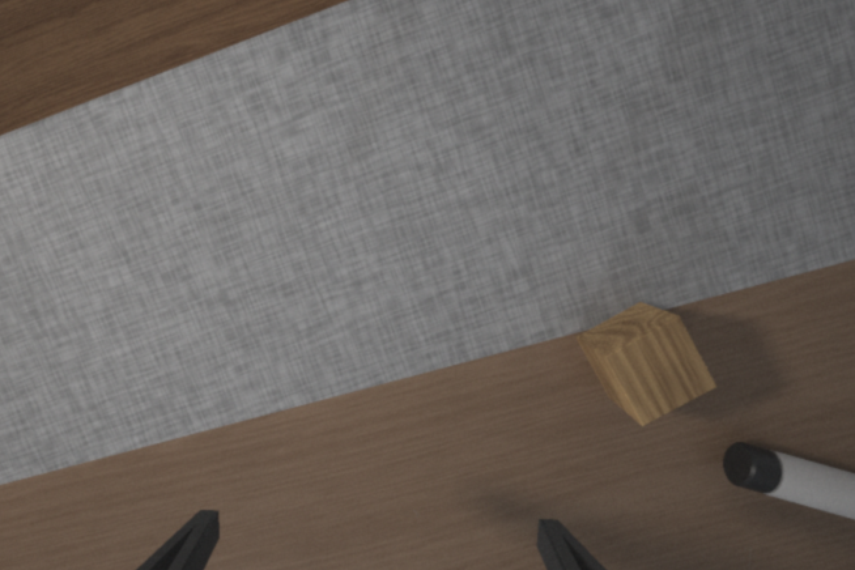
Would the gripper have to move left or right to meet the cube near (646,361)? right
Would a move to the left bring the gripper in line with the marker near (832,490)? no
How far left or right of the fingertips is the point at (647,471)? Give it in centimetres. right by 10.7 cm
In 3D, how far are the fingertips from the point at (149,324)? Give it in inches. 4.7 in
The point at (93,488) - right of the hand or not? no
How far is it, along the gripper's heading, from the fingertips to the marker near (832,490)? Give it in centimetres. 4.3 cm
